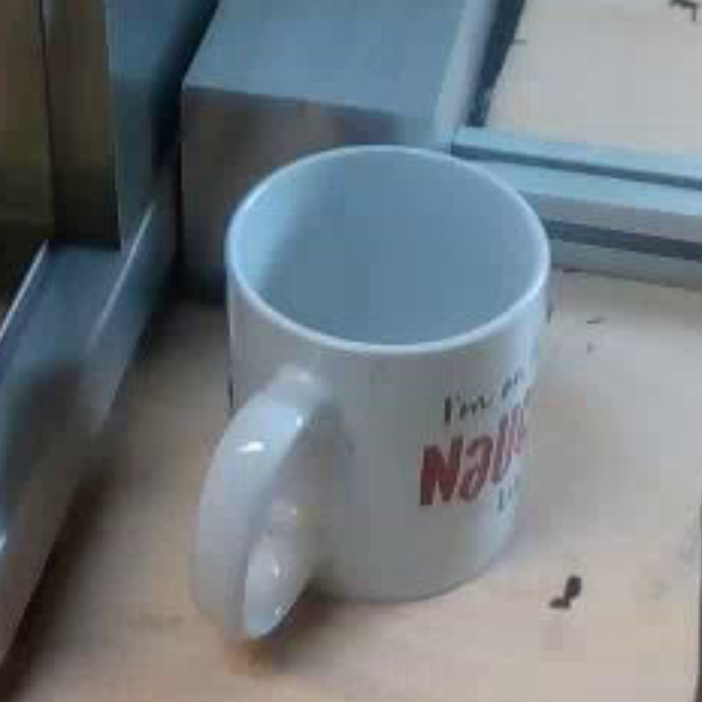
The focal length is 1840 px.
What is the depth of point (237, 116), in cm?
54.5
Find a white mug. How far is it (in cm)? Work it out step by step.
Location: (382, 267)
Edge pixels: (352, 597), (400, 149)
Span in pixels = sqrt((400 - 352)^2 + (597 - 149)^2) = 451 px
Physical span: about 12.1 cm
Distance from the camera = focal length * physical span / span in pixels = 1840 * 12.1 / 451 = 49.4 cm
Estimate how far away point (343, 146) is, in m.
0.54
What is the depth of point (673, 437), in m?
0.54
